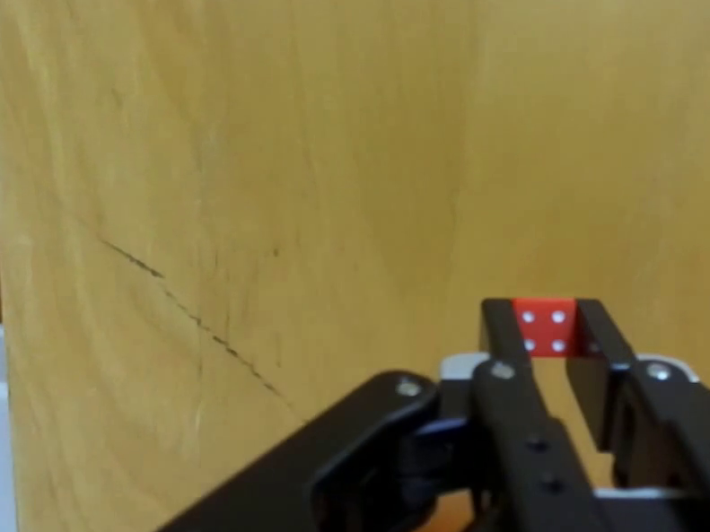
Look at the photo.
<question>Less than 42 centimetres between the lens and pixel (311, 361)?</question>
<answer>Yep.</answer>
<question>Check if the red dice at (546, 329) is closer to camera than pixel (341, 154).</question>
<answer>Yep.</answer>
<question>what's the real distance the red dice at (546, 329) to pixel (311, 361)
Use cm. Roughly is fine.</question>
<answer>8</answer>
<question>For this image, determine the depth of pixel (26, 252). Use cm. Roughly is fine.</question>
<answer>22</answer>
<question>For this image, is the camera closer to pixel (635, 414) or not, when compared with pixel (406, 79)?</question>
<answer>Yep.</answer>
<question>Depth estimate for pixel (45, 327), please. Use cm. Roughly is fine.</question>
<answer>23</answer>
